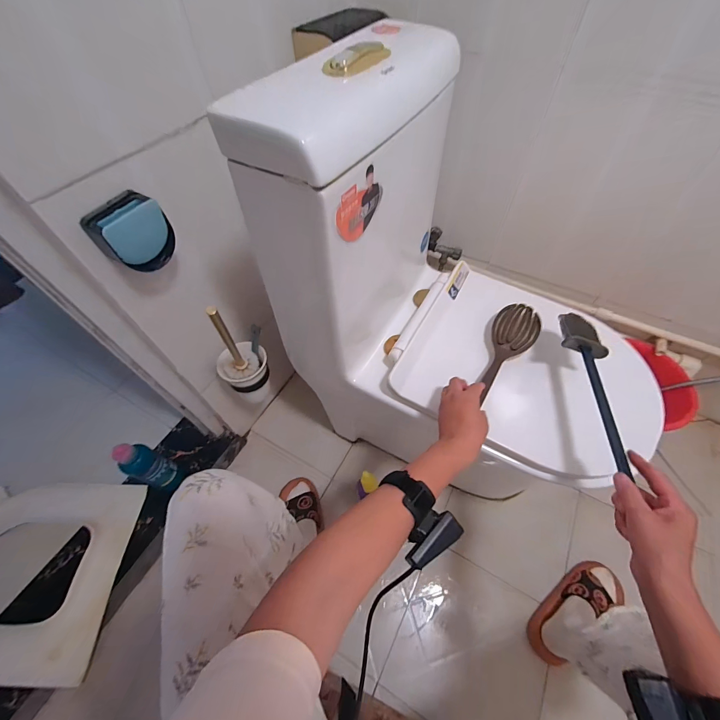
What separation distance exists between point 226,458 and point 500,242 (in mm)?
959

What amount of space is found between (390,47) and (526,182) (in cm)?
51.3

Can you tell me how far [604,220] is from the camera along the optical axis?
29.08 inches

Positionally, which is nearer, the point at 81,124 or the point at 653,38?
the point at 81,124

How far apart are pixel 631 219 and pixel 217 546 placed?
3.221 ft

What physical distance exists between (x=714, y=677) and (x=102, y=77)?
860mm

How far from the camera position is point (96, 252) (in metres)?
0.433

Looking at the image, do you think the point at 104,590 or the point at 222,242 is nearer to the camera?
the point at 222,242

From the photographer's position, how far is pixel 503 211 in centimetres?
82.4

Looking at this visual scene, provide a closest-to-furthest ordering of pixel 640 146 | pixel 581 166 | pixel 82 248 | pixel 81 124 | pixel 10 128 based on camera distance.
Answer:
pixel 10 128 < pixel 81 124 < pixel 82 248 < pixel 640 146 < pixel 581 166

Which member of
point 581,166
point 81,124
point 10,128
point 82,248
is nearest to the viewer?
point 10,128

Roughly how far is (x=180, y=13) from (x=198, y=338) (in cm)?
48.1

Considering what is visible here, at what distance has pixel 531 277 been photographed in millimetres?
924

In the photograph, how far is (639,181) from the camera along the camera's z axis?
0.658 metres

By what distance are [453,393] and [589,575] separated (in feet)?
2.042

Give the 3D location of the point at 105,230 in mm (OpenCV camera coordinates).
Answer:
(-312, -158, 393)

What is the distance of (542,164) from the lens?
0.715 metres

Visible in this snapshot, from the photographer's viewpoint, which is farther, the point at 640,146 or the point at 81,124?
the point at 640,146

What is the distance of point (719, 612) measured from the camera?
2.371 feet

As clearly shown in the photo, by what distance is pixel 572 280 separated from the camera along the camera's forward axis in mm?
870

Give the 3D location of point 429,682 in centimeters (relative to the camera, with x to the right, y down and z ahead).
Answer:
(14.0, 65.4, 65.2)

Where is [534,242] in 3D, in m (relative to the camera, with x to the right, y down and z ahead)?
(0.462, -0.312, 0.851)

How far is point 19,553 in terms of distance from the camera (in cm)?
75.4
